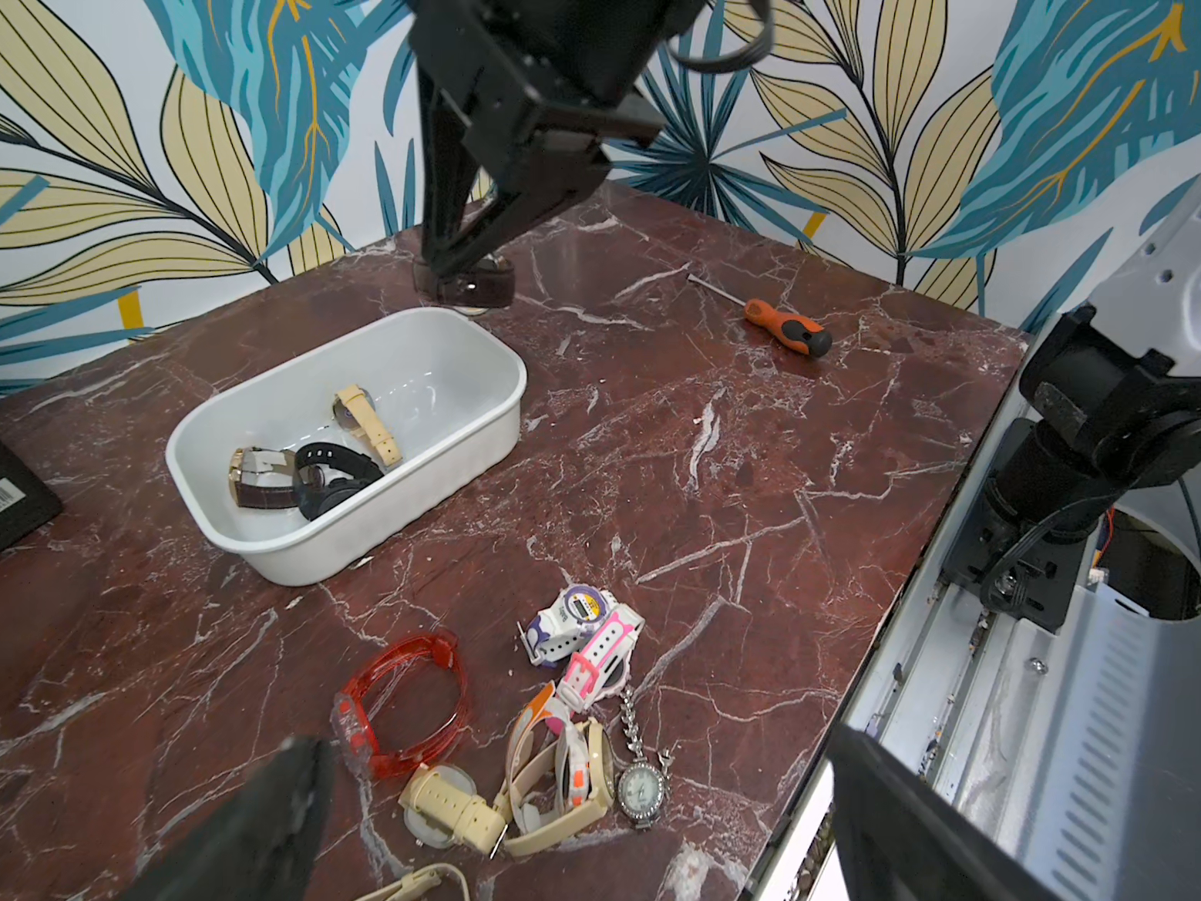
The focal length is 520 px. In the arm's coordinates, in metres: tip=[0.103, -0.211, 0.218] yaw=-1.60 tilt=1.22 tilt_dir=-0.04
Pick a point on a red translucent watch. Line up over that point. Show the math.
Red translucent watch: pixel (432, 647)
Where the gripper would land: (566, 892)
Error right in the picture ≈ -0.086 m
Error up in the picture ≈ 0.114 m
Picture right, in the arm's axes = (cos(yaw), sin(yaw)) = (cos(-1.60), sin(-1.60)) = (-0.029, -1.000)
Picture up, in the arm's axes = (-sin(yaw), cos(yaw)) = (1.000, -0.029)
Move = error right × picture right + error up × picture up = -0.086 × (-0.029, -1.000) + 0.114 × (1.000, -0.029) = (0.116, 0.083) m
New position = tip + move = (0.103, -0.211) + (0.116, 0.083) = (0.219, -0.128) m
Length of the move = √(0.116² + 0.083²) = 0.143 m
Already lined up (within 0.02 m)? 0.143 ≥ 0.02, so no
